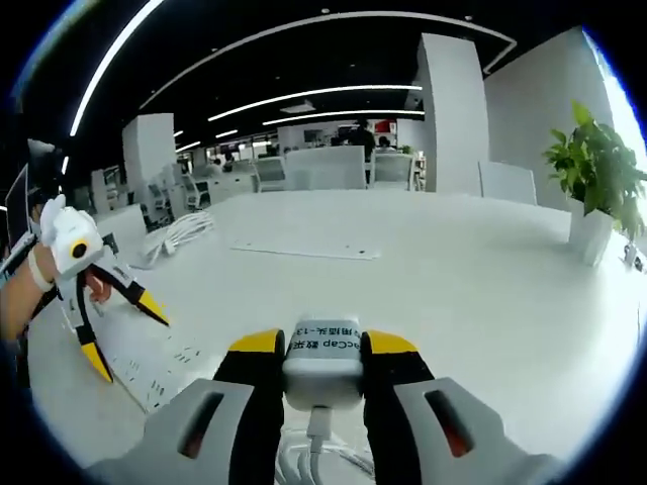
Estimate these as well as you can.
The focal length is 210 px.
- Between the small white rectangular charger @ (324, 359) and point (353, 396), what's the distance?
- about 2.3 centimeters
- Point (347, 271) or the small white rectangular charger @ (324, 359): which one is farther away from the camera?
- point (347, 271)
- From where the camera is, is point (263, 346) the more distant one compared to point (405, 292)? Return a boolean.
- false
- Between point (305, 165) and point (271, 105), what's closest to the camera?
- point (305, 165)
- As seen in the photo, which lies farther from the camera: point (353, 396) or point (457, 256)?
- point (457, 256)
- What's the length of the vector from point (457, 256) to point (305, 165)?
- about 101.8 centimeters
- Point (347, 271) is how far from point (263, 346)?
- about 22.8 centimeters
